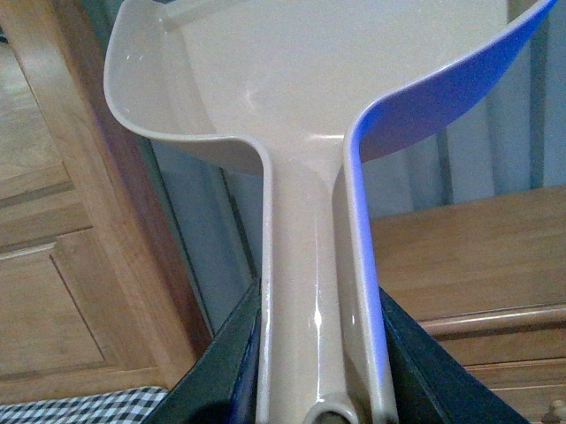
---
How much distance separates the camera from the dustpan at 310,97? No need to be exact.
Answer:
19 centimeters
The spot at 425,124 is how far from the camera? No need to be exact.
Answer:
12 centimeters
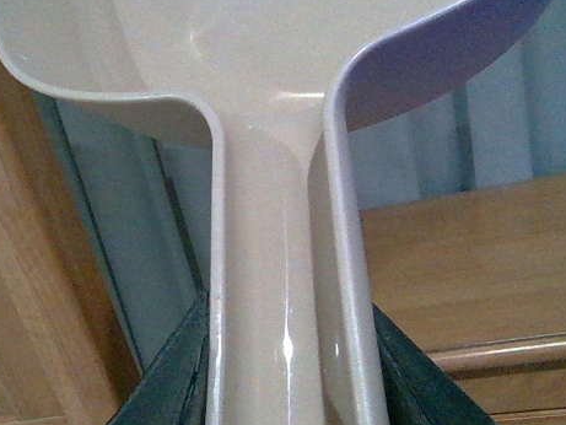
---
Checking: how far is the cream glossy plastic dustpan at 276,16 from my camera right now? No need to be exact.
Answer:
20 centimeters
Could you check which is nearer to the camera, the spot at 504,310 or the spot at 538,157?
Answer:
the spot at 504,310
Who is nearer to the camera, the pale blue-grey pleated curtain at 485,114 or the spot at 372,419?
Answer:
the spot at 372,419
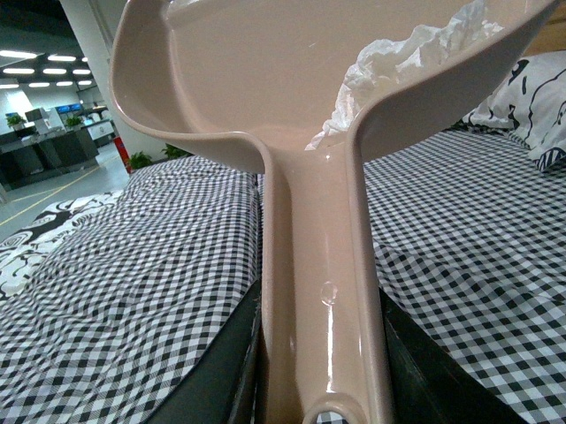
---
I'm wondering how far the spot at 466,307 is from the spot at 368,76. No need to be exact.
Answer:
41 centimeters
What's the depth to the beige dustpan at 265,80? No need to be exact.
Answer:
20 centimeters
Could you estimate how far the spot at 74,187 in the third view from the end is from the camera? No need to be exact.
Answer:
41 centimeters
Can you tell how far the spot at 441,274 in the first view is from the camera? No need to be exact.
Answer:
58 centimeters
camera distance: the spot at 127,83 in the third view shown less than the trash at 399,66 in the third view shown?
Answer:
no
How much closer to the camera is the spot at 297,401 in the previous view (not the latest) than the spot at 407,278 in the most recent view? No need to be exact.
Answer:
46 centimeters
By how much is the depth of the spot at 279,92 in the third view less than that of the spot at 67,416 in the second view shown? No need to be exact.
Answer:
28 centimeters
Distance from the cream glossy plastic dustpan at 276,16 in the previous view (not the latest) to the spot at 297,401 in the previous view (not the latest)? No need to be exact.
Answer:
16 centimeters
